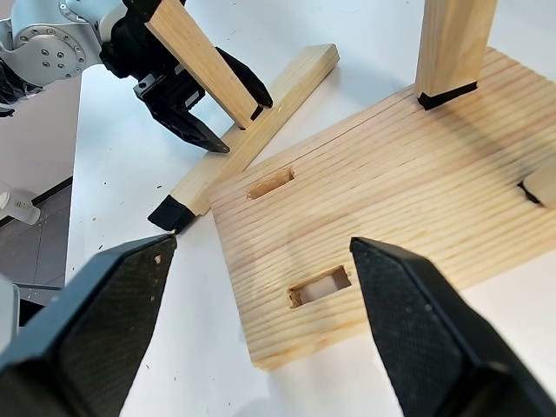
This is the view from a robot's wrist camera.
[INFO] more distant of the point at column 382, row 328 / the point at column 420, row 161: The point at column 420, row 161
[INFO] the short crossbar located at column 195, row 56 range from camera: 19.4 cm
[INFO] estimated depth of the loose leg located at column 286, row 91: 24.0 cm
